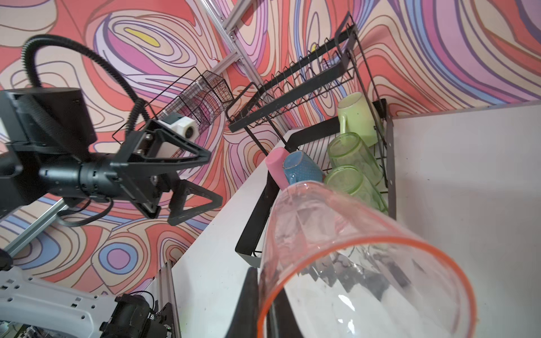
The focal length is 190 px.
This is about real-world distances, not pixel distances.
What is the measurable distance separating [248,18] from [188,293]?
83.9 cm

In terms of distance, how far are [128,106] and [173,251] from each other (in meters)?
0.509

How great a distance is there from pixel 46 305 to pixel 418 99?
0.861 m

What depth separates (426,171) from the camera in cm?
34.5

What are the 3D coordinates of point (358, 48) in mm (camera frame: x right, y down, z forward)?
(251, -287, 479)

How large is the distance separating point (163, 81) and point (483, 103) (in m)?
0.853

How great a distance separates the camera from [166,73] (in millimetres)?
666

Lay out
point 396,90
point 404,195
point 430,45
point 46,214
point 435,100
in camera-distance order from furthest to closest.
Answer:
point 46,214, point 396,90, point 435,100, point 430,45, point 404,195

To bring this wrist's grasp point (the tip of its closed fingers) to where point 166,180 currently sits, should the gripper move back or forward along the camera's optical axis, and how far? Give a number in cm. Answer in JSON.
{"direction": "forward", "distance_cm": 18.0}

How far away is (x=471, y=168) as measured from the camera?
0.304 metres

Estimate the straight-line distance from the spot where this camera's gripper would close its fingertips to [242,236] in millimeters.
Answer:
347

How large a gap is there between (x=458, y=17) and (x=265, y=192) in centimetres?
48.7

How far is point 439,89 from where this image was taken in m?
0.418

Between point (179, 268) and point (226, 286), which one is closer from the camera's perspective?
point (226, 286)

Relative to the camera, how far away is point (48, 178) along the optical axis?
0.224 meters

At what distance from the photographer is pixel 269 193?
1.672 feet

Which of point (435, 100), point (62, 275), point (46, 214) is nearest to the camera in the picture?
point (435, 100)

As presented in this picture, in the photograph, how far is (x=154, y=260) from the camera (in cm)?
70.2

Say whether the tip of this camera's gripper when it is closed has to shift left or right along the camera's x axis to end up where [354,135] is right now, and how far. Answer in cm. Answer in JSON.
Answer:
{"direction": "right", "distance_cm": 17.8}

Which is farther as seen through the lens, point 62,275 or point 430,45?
point 62,275

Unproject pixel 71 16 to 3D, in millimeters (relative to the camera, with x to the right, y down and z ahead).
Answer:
(-536, -410, 540)

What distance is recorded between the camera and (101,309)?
370 millimetres

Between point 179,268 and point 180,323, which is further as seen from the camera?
point 179,268

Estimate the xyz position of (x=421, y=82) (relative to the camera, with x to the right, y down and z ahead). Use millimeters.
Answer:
(372, -185, 433)

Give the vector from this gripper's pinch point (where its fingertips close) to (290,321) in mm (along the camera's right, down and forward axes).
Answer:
(11, -4, -34)

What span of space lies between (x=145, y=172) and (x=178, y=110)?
21.67 inches

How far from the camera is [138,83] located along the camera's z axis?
62.8 cm
